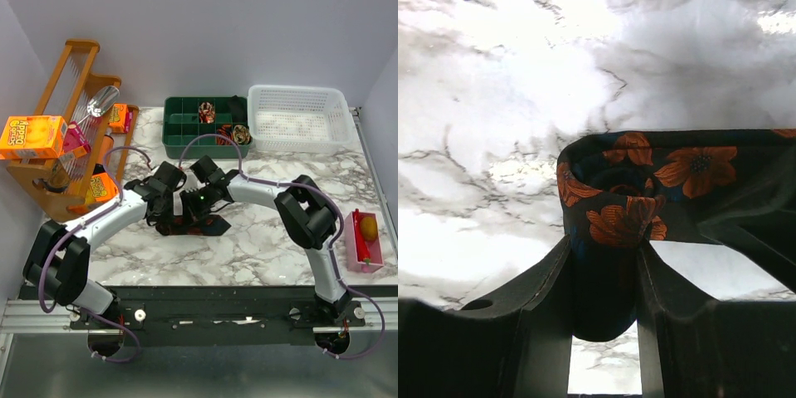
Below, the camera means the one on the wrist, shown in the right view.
Input: Point column 440, row 343 is how far from the camera? Roughly is fine. Use a full sentence.
Output: The camera sees point column 440, row 343 at a depth of 4cm.
Input: Which sits in front relative to the camera, point column 457, row 116 or point column 400, row 288? Use a full sentence.
Output: From the camera's viewpoint, the closer of point column 457, row 116 and point column 400, row 288 is point column 457, row 116.
Input: Where along the depth axis is point column 721, row 221, counting from the camera? Roughly is fine. Use a full sentence.
Output: From where the picture was taken, point column 721, row 221 is about 16cm away.
Input: Point column 767, row 293 to point column 721, row 221, how far? Roughly is fine. Use a full sentence.
Output: The straight-line distance between point column 767, row 293 and point column 721, row 221 is 10cm.
